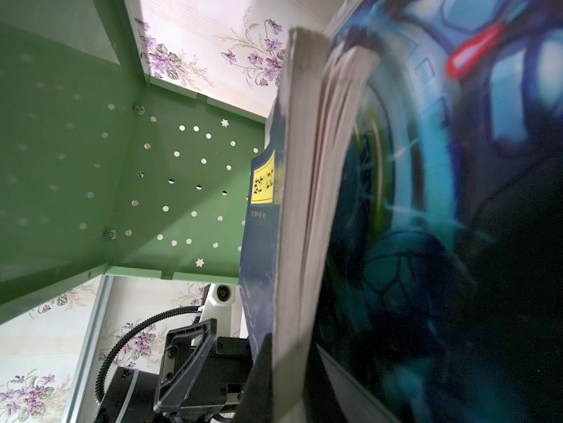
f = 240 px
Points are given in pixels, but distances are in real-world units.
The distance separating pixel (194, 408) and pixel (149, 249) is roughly 15.4 cm.
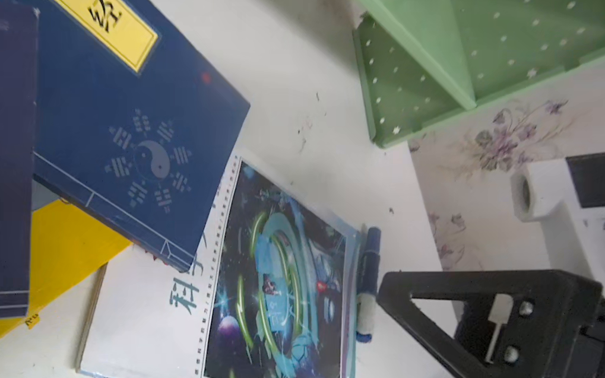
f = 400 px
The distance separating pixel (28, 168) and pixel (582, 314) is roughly 25.0 cm.
